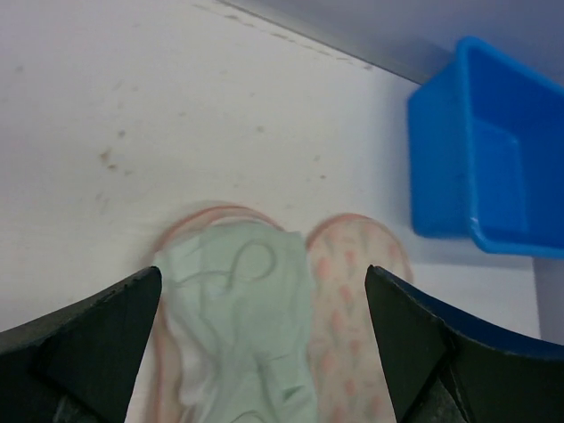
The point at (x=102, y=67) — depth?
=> About 14.5in.
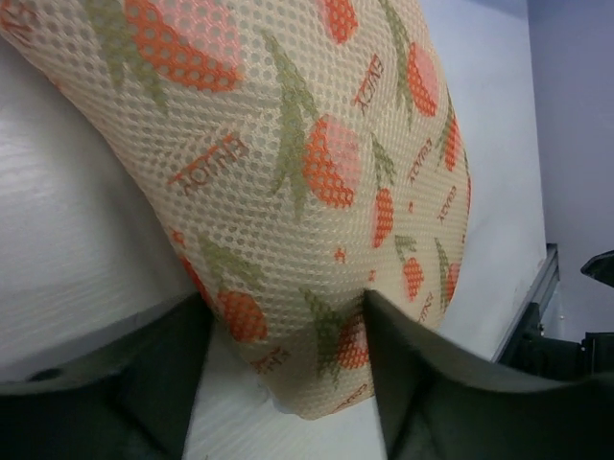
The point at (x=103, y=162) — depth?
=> About 4.8in.
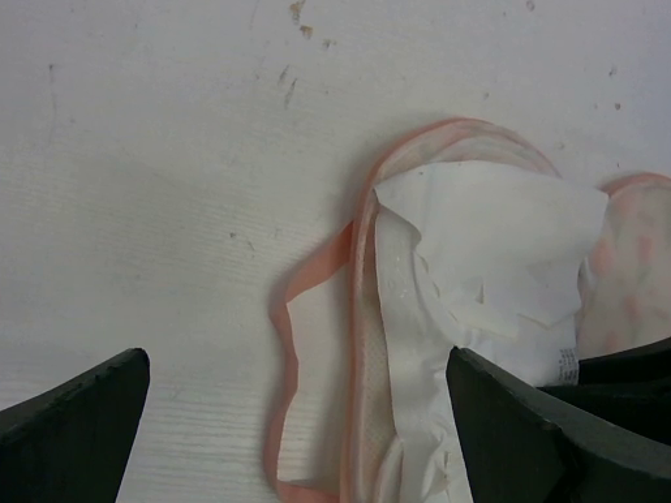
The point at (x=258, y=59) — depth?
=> About 11.8in.
